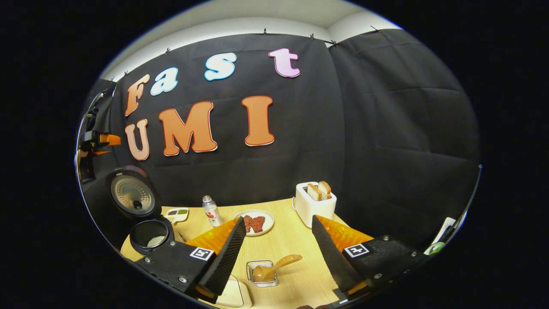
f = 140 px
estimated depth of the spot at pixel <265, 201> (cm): 85.2
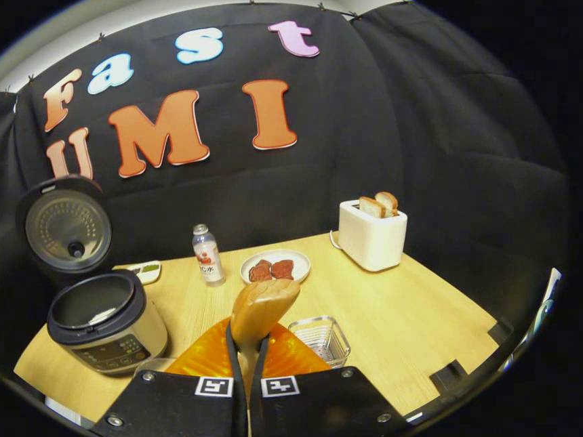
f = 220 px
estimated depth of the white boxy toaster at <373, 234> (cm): 51.2
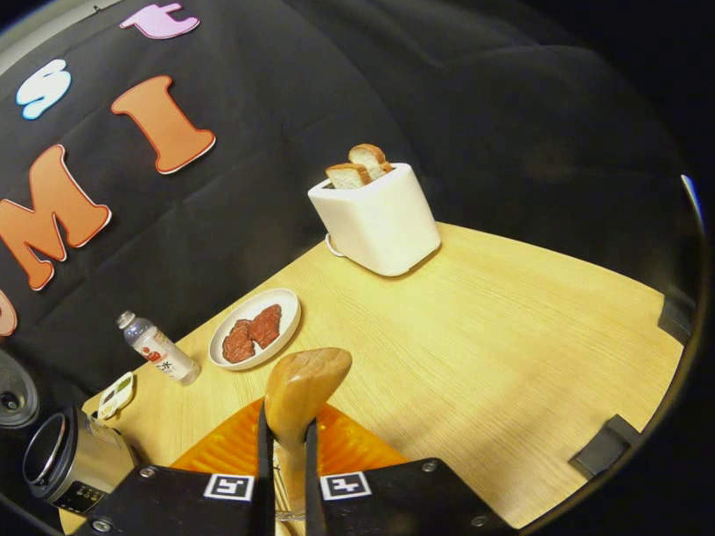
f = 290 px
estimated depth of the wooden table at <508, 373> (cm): 22.7
